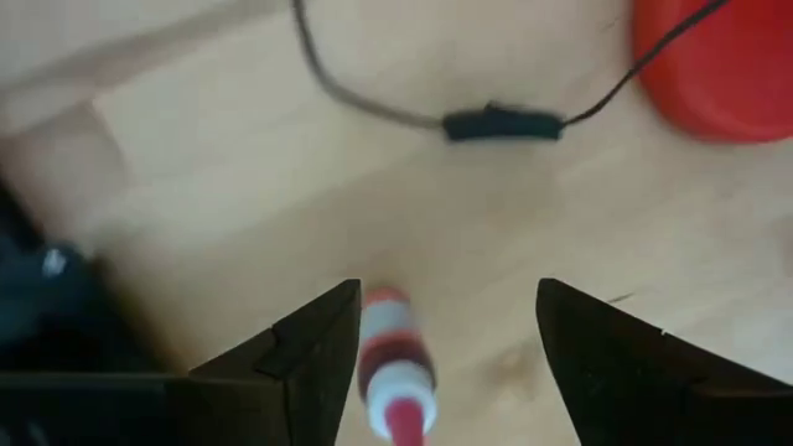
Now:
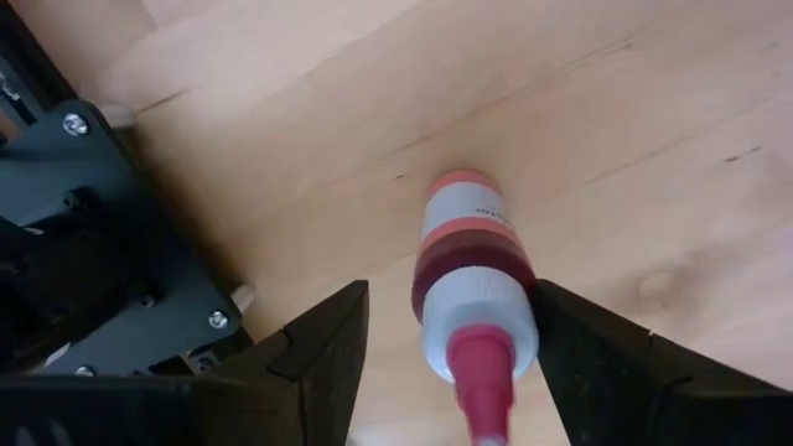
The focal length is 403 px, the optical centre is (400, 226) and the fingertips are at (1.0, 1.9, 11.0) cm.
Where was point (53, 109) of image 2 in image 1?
[37, 252]
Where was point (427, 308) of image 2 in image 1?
[369, 393]
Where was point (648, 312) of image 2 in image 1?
[507, 382]
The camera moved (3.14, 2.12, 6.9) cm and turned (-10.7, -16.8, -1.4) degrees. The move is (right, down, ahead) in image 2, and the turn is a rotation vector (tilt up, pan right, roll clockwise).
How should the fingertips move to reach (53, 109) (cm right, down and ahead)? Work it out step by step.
Match in image 1: (37, 252)
Lens distortion: small
Corrected for the turn = (37, 252) rotated by (10.7, 16.8, 1.4) degrees = (209, 172)
Parallax in x = 209 − 53 = 156 px
Pixels from centre = 209 − 400 = -191 px
Depth = (focal length × move right − pixels from centre × move ahead) ÷ parallax = (403 × 3.14 − (-191) × 6.9) ÷ 156 = (1265.42 − (-1317.9)) ÷ 156 = 2583.32 ÷ 156 = 16.6 cm
Right of the camera ≈ -14.5 cm
Down from the camera ≈ -4.9 cm
Offset = (right, down, depth) − fingertips = (-14.5, -4.9, 16.6) − (1.0, 1.9, 11.0) = (-15.5, -6.8, 5.6) cm
Between the fingers? no
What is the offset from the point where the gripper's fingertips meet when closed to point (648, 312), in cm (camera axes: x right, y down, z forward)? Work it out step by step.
Match in image 1: (507, 382)
Lens distortion: small, but the parallax is too slight for a reliable depth
Depth by eye ≈ 18.1 cm
Right of the camera ≈ 11.3 cm
Down from the camera ≈ 3.9 cm
Offset = (right, down, depth) − fingertips = (11.3, 3.9, 18.1) − (1.0, 1.9, 11.0) = (10.3, 2.0, 7.1) cm
Between the fingers? no
